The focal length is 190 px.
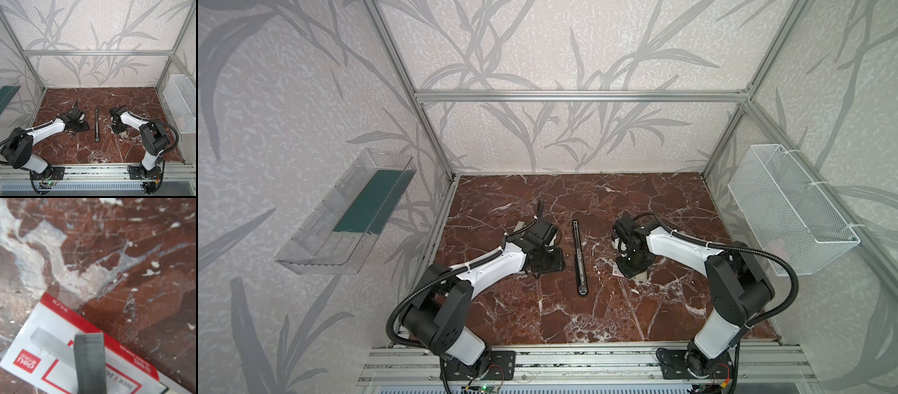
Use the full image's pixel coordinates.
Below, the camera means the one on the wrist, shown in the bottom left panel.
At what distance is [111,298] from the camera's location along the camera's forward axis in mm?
92

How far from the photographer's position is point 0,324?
0.096 metres

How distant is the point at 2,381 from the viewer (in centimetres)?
10.9

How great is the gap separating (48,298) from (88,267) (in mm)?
22

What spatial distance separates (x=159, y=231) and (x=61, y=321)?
0.054 metres

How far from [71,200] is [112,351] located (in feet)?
0.205

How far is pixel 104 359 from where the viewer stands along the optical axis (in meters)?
0.083

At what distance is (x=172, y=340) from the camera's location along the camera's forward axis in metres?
0.100

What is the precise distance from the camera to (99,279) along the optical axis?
8.9cm

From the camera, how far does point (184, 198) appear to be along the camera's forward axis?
78mm

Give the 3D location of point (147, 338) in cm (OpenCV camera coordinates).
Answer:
(2.5, 2.1, 10.0)

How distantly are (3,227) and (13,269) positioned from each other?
17 millimetres

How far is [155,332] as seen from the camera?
0.323 ft

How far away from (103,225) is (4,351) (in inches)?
3.08

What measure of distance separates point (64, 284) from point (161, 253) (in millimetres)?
44

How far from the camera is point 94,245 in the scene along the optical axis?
84 mm

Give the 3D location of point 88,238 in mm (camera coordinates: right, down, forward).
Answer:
(-4, -22, 83)

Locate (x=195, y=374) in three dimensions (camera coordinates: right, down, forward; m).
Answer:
(0.054, 0.040, 0.107)
